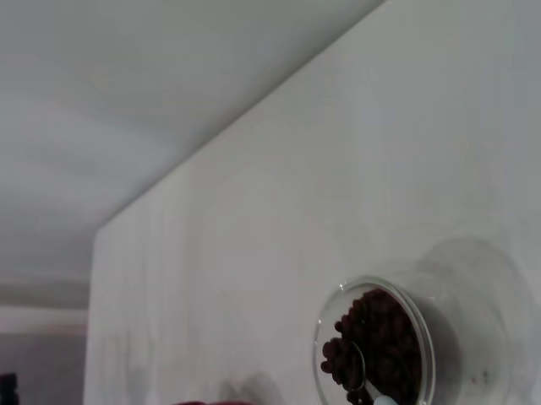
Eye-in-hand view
- Camera distance of the spot at (398, 307)?
- approx. 27.5 centimeters
- From where this photo was taken, how far away is the spoon bowl at (354, 365)?
- approx. 28.3 centimeters
- Depth of the spot at (12, 353) from the viewer?
- approx. 164.8 centimeters
- camera to the spot at (422, 96) distance pls
- approx. 36.1 centimeters
- What is the depth value of the spot at (448, 215)?
- approx. 32.9 centimeters
- The spot at (345, 149) — depth?
- approx. 41.9 centimeters
